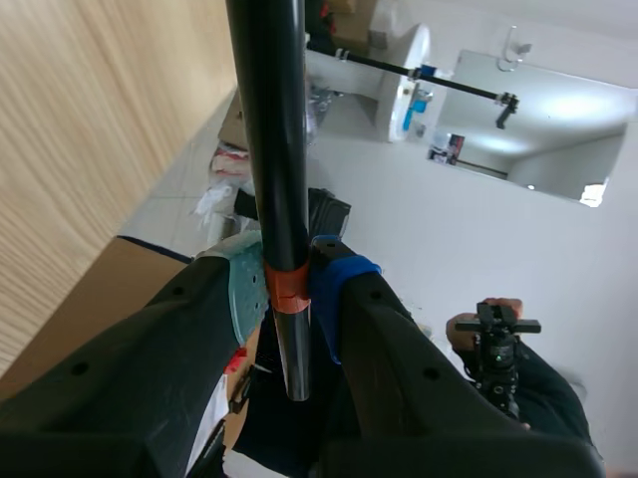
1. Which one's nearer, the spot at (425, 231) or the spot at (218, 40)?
Out of the spot at (425, 231) and the spot at (218, 40), closest to the camera is the spot at (218, 40).
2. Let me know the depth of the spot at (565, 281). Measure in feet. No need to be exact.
The spot at (565, 281) appears at a camera distance of 7 ft.
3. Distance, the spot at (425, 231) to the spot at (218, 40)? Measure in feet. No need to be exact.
The spot at (425, 231) and the spot at (218, 40) sit about 7 ft from each other.
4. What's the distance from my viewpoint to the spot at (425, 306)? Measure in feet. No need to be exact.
The camera is separated from the spot at (425, 306) by 7 ft.
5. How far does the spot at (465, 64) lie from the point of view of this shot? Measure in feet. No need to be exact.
The spot at (465, 64) has a depth from the camera of 7 ft.
